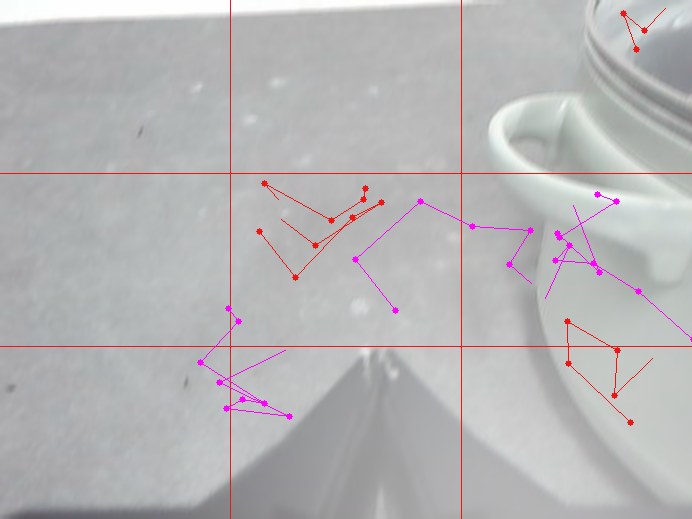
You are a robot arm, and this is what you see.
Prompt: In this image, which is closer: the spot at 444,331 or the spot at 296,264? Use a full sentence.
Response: The nearer to the camera, of the spot at 444,331 and the spot at 296,264, is the spot at 444,331.

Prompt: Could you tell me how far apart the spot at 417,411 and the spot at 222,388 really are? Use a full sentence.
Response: The distance from the spot at 417,411 to the spot at 222,388 is 20.9 centimetres.

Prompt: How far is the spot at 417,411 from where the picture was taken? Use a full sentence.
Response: From the look of it, the spot at 417,411 is 10.4 centimetres from the camera.

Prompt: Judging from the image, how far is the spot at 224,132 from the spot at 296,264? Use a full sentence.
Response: Going straight from the spot at 224,132 to the spot at 296,264 covers 17.5 centimetres.

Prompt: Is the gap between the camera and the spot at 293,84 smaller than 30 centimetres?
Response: no

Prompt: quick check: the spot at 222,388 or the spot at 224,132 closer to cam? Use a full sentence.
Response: Of the spot at 222,388 and the spot at 224,132, the camera is closer to the spot at 222,388.

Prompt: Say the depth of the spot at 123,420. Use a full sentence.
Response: The photo places the spot at 123,420 at a depth of 29.0 centimetres.

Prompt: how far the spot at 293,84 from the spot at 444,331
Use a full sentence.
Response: A string stretched from the spot at 293,84 to the spot at 444,331 would measure 32.0 centimetres.

